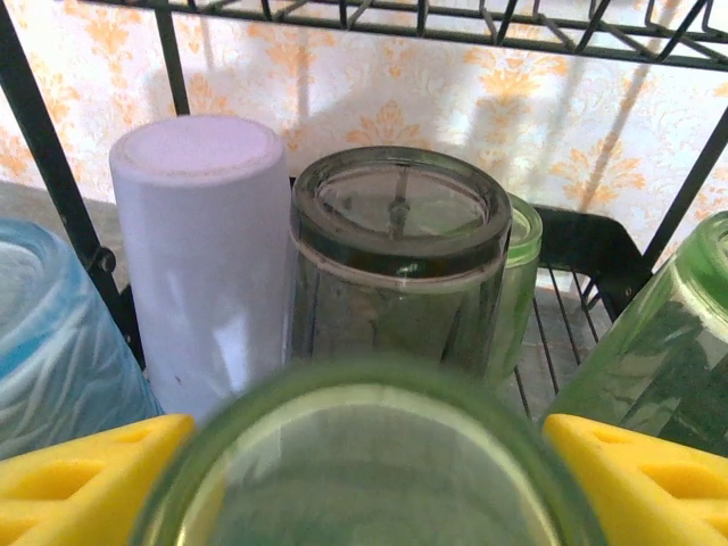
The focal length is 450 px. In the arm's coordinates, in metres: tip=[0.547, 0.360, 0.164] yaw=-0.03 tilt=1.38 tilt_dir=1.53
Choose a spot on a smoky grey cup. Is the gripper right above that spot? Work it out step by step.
Smoky grey cup: pixel (398, 273)
Going straight down, the gripper lands at: (370, 436)
Offset right in the image: about 0.005 m
Offset up in the image: about 0.027 m
Image right, in the arm's axes = (cos(yaw), sin(yaw)) = (cos(-0.03), sin(-0.03)) = (1.000, -0.030)
Image up, in the arm's axes = (-sin(yaw), cos(yaw)) = (0.030, 1.000)
Move = offset right * image right + offset up * image up = 0.005 * (1.000, -0.030) + 0.027 * (0.030, 1.000) = (0.006, 0.027) m
Target = tip + move = (0.547, 0.360) + (0.006, 0.027) = (0.553, 0.387) m
Length of the move = sqrt(0.006^2 + 0.027^2) = 0.028 m
Lined up (within 0.02 m)? 0.028 >= 0.02, so no
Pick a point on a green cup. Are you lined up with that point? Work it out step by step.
Green cup: pixel (375, 518)
Going straight down, the gripper lands at: (370, 436)
Offset right in the image: about 0.000 m
Offset up in the image: about -0.023 m
Image right, in the arm's axes = (cos(yaw), sin(yaw)) = (cos(-0.03), sin(-0.03)) = (1.000, -0.030)
Image up, in the arm's axes = (-sin(yaw), cos(yaw)) = (0.030, 1.000)
Move = offset right * image right + offset up * image up = 0.000 * (1.000, -0.030) + (-0.023) * (0.030, 1.000) = (-0.001, -0.023) m
Target = tip + move = (0.547, 0.360) + (-0.001, -0.023) = (0.546, 0.337) m
Length of the move = sqrt((-0.001)^2 + (-0.023)^2) = 0.023 m
Lined up (within 0.02 m)? 0.023 >= 0.02, so no
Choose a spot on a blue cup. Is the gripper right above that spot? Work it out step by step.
Blue cup: pixel (51, 341)
Going straight down, the gripper lands at: (370, 436)
Offset right in the image: about -0.057 m
Offset up in the image: about 0.000 m
Image right, in the arm's axes = (cos(yaw), sin(yaw)) = (cos(-0.03), sin(-0.03)) = (1.000, -0.030)
Image up, in the arm's axes = (-sin(yaw), cos(yaw)) = (0.030, 1.000)
Move = offset right * image right + offset up * image up = -0.057 * (1.000, -0.030) + 0.000 * (0.030, 1.000) = (-0.057, 0.002) m
Target = tip + move = (0.547, 0.360) + (-0.057, 0.002) = (0.490, 0.362) m
Length of the move = sqrt((-0.057)^2 + 0.002^2) = 0.057 m
Lined up (within 0.02 m)? 0.057 >= 0.02, so no
